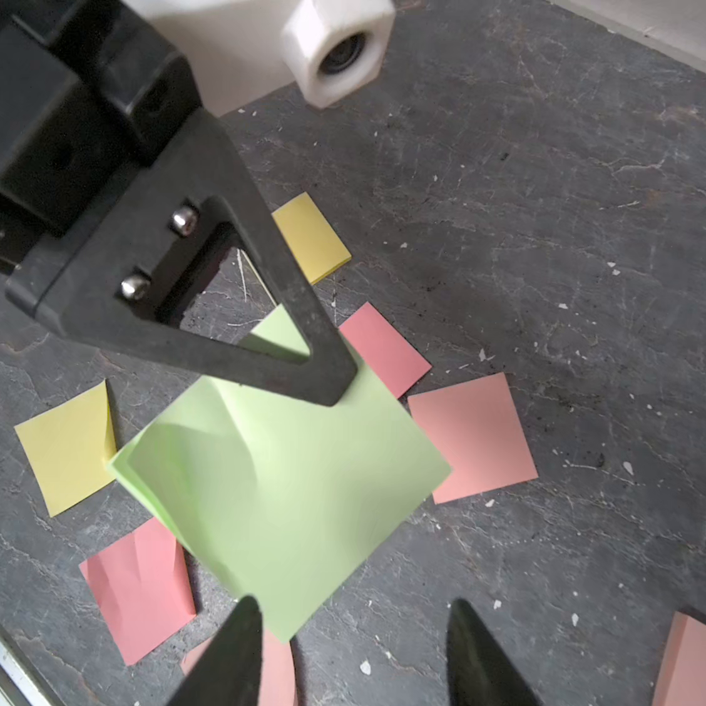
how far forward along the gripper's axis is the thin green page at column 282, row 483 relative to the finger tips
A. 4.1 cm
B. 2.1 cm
A. 4.1 cm
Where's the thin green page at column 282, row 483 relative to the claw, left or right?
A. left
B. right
A. left
